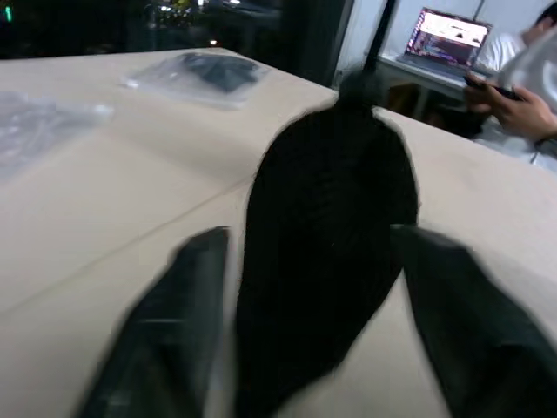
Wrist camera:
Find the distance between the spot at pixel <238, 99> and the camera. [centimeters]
It's 52.6 cm away.
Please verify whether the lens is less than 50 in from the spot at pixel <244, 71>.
Yes
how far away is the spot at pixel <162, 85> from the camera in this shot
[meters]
Approximately 0.513 m.
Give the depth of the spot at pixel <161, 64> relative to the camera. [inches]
Depth: 23.3 in.
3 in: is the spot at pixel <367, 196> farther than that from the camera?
Yes
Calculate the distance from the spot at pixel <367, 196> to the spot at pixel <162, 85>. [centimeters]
Straight line: 48.5 cm.
